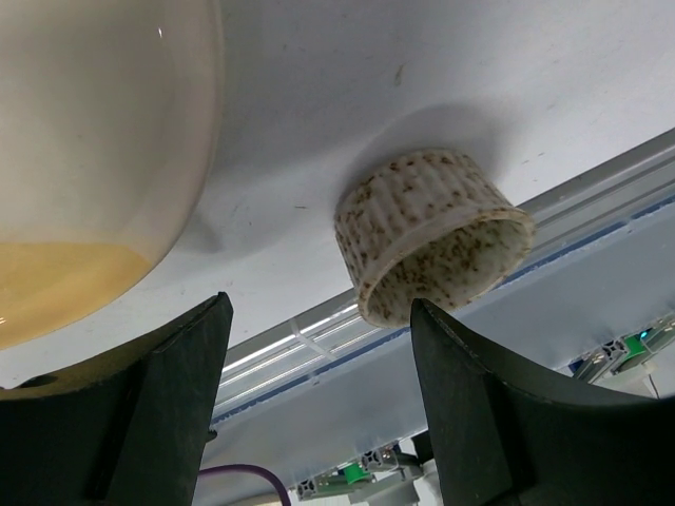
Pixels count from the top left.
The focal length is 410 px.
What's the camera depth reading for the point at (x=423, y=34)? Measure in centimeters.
11.7 centimeters or so.
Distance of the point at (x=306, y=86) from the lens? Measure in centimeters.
The point at (x=306, y=86) sits about 11.7 centimeters away.
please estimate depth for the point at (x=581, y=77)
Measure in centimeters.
The camera is 15.2 centimeters from the point at (x=581, y=77).
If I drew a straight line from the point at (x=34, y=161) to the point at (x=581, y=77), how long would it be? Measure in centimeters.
Close to 17.9 centimeters.
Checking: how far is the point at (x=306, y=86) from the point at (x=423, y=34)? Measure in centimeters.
My estimate is 3.7 centimeters.
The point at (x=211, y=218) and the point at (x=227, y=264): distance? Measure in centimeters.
Best guess: 2.9 centimeters.
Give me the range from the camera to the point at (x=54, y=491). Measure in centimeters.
Roughly 6.3 centimeters from the viewpoint.
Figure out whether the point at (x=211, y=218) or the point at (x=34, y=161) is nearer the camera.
The point at (x=34, y=161), it seems.
